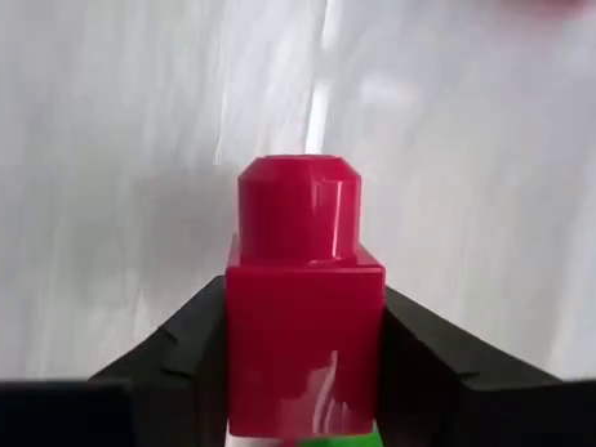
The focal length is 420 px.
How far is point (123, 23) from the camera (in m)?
0.162
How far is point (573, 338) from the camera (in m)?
0.195
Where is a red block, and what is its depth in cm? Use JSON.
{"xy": [306, 277], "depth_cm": 8.0}
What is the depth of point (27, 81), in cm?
15.8
